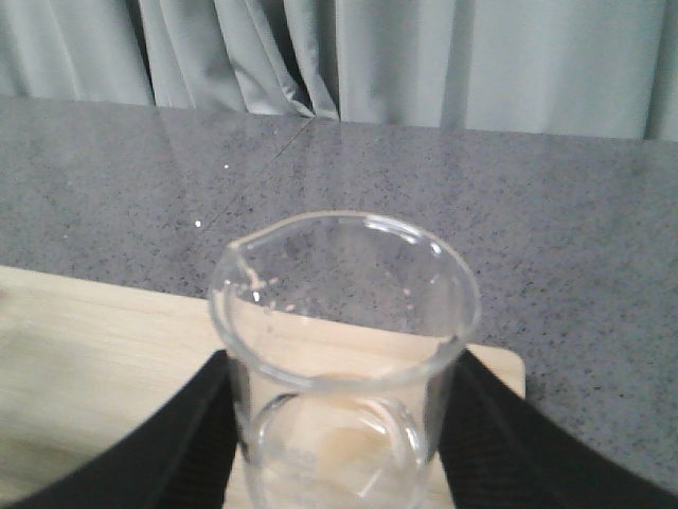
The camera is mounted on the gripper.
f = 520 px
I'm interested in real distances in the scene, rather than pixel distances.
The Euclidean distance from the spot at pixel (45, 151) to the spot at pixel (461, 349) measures 51.9 cm.
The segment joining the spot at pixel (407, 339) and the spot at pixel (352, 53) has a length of 41.0 cm.
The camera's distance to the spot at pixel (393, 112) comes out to 54.2 cm.
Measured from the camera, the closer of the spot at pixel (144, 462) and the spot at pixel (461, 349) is the spot at pixel (144, 462).
